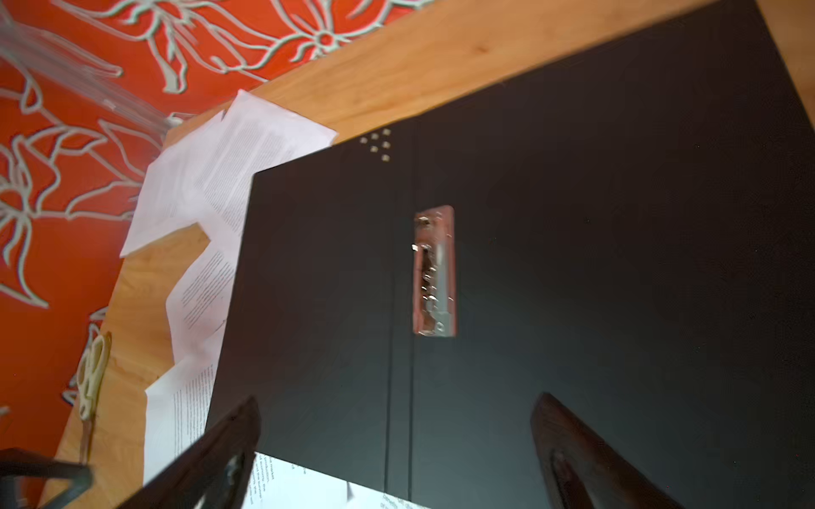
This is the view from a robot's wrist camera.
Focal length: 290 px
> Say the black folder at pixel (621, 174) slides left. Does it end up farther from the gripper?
No.
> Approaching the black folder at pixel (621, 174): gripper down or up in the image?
Up.
